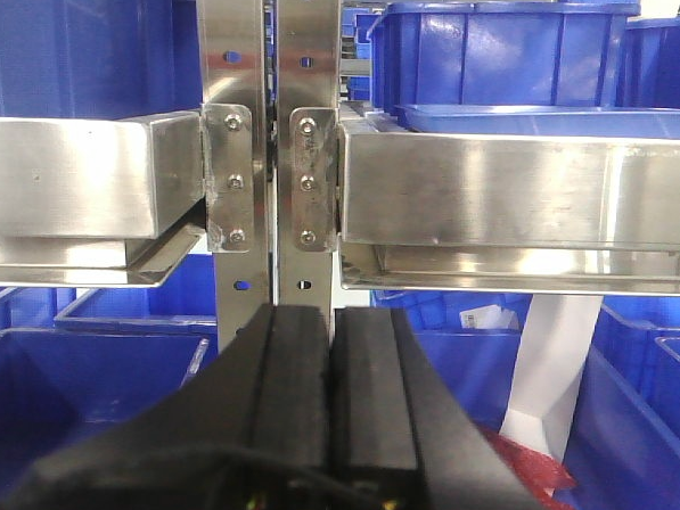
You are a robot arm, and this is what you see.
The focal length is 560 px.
What distance separates the perforated grey uprights seen at (291, 84) from the camera?
A. 58 centimetres B. 40 centimetres C. 18 centimetres D. 27 centimetres
B. 40 centimetres
What distance separates the spot at pixel (396, 178) from the camera?
A. 32 centimetres B. 17 centimetres C. 9 centimetres
A. 32 centimetres
What distance separates the spot at pixel (638, 40) from the camera?
A. 87 centimetres B. 57 centimetres
A. 87 centimetres
What distance separates the spot at pixel (319, 79) from the camera?
A. 63 centimetres B. 100 centimetres C. 39 centimetres D. 160 centimetres
C. 39 centimetres
What distance separates the spot at pixel (169, 54) from the camera?
A. 48 centimetres B. 73 centimetres
B. 73 centimetres
What distance separates the spot at pixel (119, 62) from the camera?
A. 182 centimetres B. 102 centimetres C. 57 centimetres D. 32 centimetres
C. 57 centimetres
between the spot at pixel (649, 344) and the spot at pixel (313, 198) which is further from camera
A. the spot at pixel (649, 344) B. the spot at pixel (313, 198)
A. the spot at pixel (649, 344)
How far off is the spot at pixel (119, 62) from the perforated grey uprights seen at (291, 84)?
A. 57 centimetres B. 27 centimetres
B. 27 centimetres
